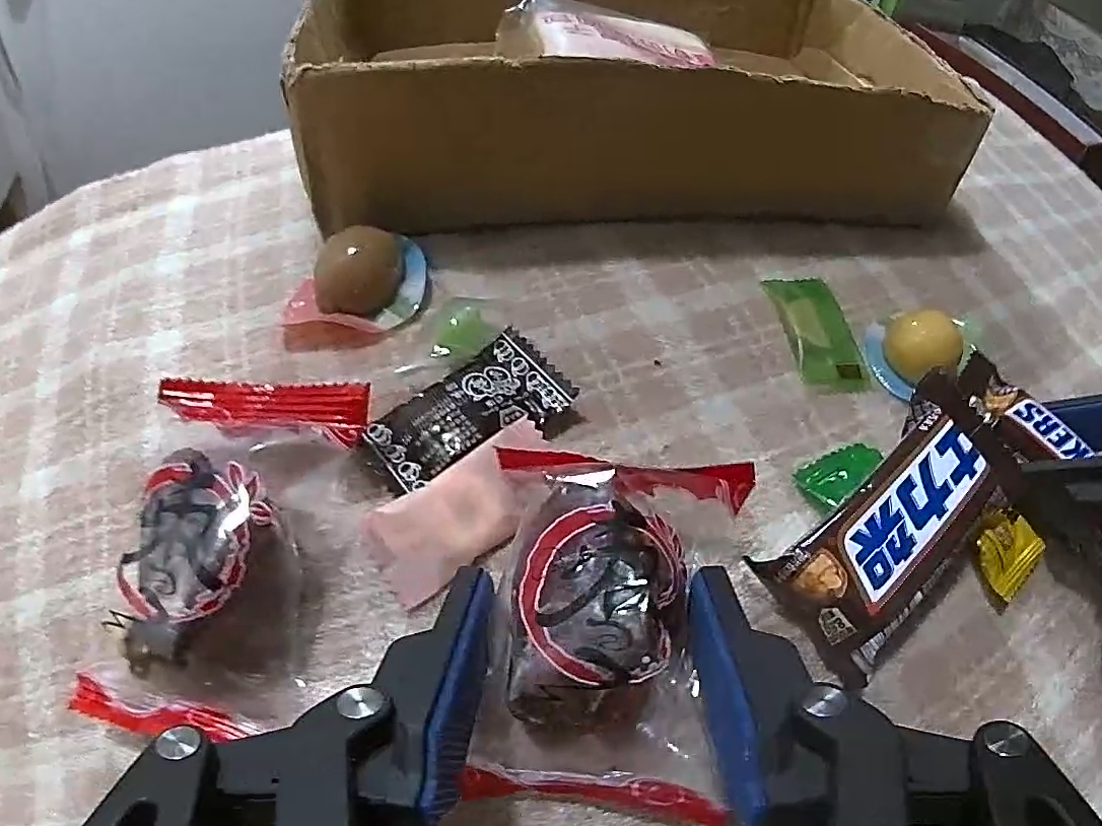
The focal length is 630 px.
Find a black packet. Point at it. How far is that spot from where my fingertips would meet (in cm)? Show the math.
Where the fingertips would meet: pixel (590, 587), depth ≈ 13.1 cm
Black packet: pixel (467, 418), depth ≈ 14.5 cm
Ahead = object depth − fingertip depth = 14.5 − 13.1 = 1.4 cm
Right of the fingertips ≈ -2.9 cm
Down from the fingertips ≈ -3.6 cm
Total distance = √(ahead² + right² + down²) = √(1.4² + (-2.9)² + (-3.6)²) = 4.8 cm
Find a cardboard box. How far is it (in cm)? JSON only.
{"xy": [623, 153], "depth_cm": 17.9}
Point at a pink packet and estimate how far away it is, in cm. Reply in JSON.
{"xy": [605, 37], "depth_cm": 19.4}
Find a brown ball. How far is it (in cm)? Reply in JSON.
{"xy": [356, 267], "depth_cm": 16.4}
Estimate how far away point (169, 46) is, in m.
0.438
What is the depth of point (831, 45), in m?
0.282
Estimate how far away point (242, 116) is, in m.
0.543
